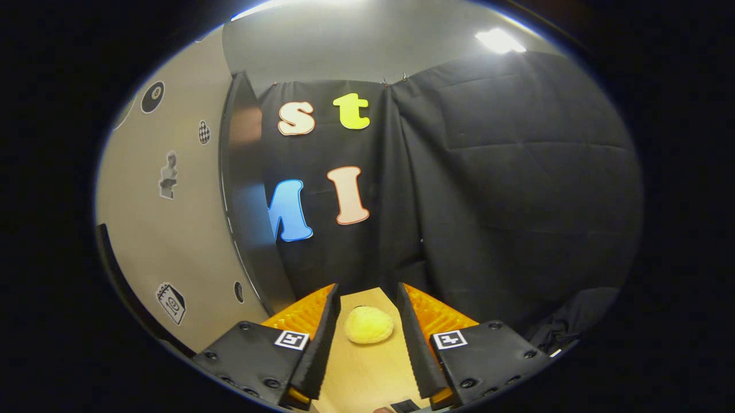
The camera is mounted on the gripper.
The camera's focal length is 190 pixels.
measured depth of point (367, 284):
92.9cm.
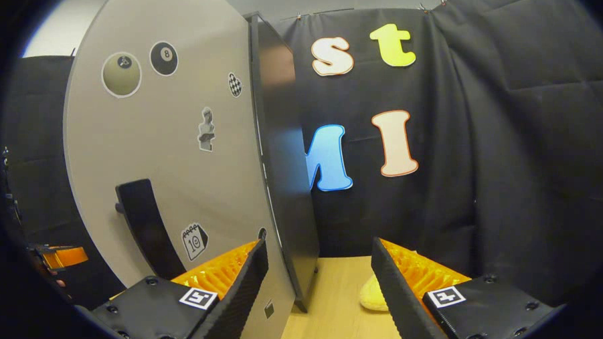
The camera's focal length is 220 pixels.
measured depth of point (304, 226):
59.4cm.
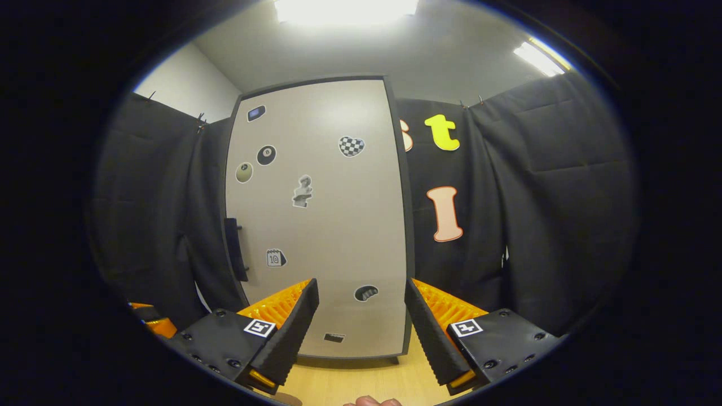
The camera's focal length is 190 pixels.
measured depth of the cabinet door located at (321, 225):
31.8cm.
